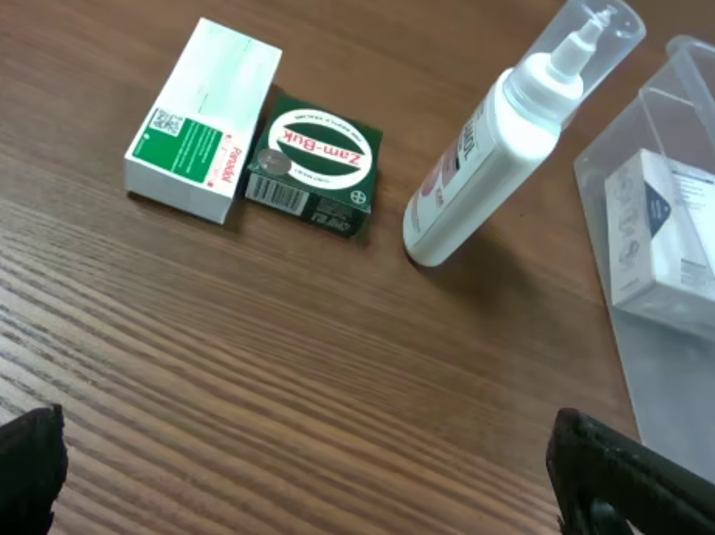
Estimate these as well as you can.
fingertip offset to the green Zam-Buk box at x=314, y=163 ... Right 0 cm, then up 0 cm, then forward 18 cm
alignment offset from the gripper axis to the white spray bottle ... Right 8 cm, then up 3 cm
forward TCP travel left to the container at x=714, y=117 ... 19 cm
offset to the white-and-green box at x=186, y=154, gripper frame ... Left 6 cm, then up 1 cm, then forward 16 cm
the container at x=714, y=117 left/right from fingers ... Right 21 cm
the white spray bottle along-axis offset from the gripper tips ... 13 cm
